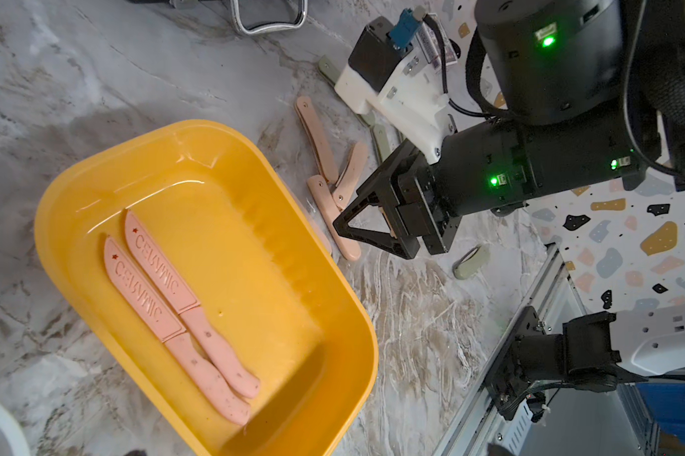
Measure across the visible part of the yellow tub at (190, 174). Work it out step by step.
Physical span ≈ 24.1 cm
Edge pixels: (103, 152), (339, 440)
Apparent span = √((339 − 103)² + (440 − 152)²) = 372 px
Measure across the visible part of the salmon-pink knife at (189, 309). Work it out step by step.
Physical span ≈ 16.1 cm
Edge pixels: (125, 223), (254, 396)
Apparent span = √((254 − 125)² + (396 − 223)²) = 216 px
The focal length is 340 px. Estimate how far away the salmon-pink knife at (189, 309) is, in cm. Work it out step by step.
Distance from the camera = focal length × physical span / apparent span = 340 × 16.1 / 216 = 25.3 cm
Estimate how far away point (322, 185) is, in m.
0.369
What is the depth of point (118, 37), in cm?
28.6
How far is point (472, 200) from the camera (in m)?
0.234
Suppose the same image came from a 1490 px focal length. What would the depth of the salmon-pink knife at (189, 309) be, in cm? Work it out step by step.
Distance from the camera = focal length × physical span / apparent span = 1490 × 16.1 / 216 = 111.1 cm
